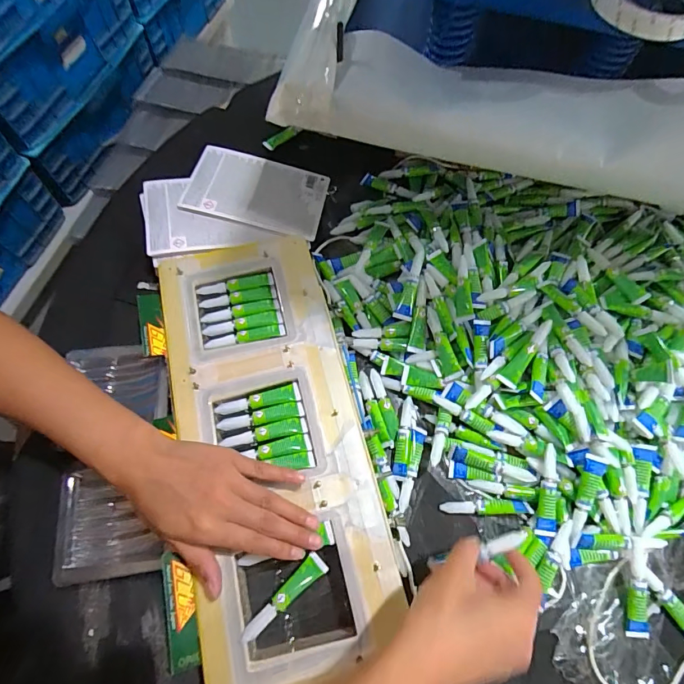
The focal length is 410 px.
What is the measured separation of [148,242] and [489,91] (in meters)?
0.389

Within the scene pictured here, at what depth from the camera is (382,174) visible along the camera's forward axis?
0.549 m

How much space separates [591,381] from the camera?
403 millimetres

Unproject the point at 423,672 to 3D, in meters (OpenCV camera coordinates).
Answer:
(0.051, 0.206, 0.257)

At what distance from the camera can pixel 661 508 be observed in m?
0.390

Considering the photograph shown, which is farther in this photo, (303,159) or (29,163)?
(29,163)

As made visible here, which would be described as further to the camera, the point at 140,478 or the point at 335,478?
the point at 335,478

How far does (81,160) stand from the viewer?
736 mm

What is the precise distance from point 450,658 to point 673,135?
17.59 inches

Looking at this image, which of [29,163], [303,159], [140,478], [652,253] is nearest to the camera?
[140,478]

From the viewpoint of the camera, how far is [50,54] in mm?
638

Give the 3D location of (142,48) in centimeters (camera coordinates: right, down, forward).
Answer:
(-38.2, -56.3, 79.2)

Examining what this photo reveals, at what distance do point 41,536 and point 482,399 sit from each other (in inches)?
20.06

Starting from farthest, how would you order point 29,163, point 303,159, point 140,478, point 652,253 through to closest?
1. point 29,163
2. point 303,159
3. point 652,253
4. point 140,478

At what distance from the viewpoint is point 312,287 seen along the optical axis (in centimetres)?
45.4

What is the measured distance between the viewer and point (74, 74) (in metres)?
0.692

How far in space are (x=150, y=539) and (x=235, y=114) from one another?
56.5cm

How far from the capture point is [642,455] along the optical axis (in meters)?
0.400

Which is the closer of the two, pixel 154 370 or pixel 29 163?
pixel 154 370

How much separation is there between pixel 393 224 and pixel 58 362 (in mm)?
380

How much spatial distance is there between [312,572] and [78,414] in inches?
9.15

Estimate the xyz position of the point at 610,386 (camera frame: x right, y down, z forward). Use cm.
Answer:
(25.6, 4.2, 39.3)

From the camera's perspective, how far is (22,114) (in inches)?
24.49
